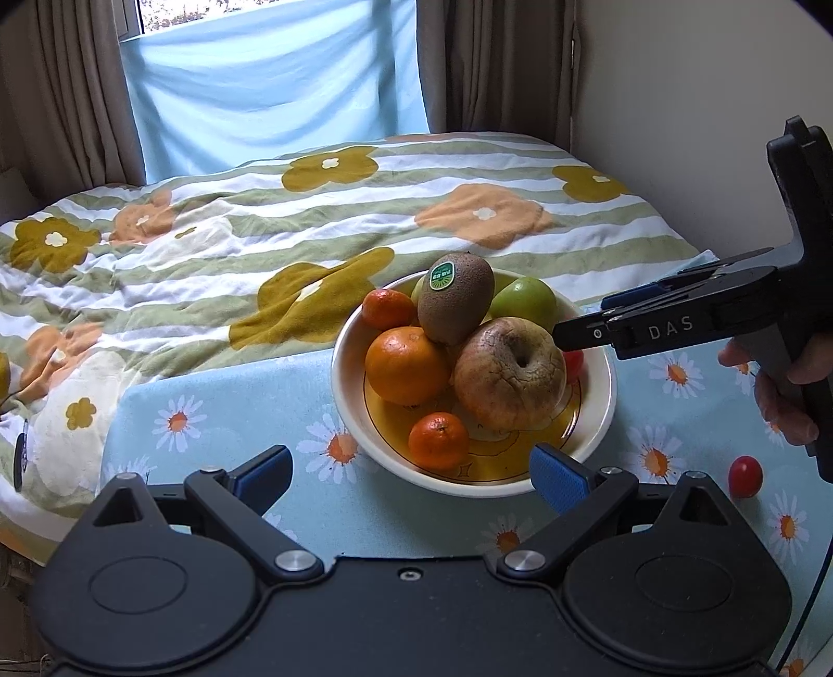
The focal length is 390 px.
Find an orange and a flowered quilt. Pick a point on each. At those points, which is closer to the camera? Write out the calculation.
Orange: at (406, 367), depth ≈ 24.0 cm
Flowered quilt: at (123, 287), depth ≈ 70.4 cm
Comparison: 24.0 < 70.4
Closer: orange
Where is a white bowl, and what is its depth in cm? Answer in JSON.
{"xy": [357, 337], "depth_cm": 28.1}
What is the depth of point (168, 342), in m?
0.587
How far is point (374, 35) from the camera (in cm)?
101.7
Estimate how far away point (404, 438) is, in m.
0.252
